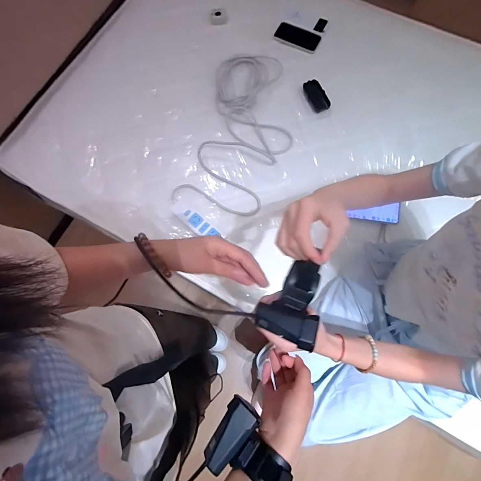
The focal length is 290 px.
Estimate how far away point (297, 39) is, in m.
1.003
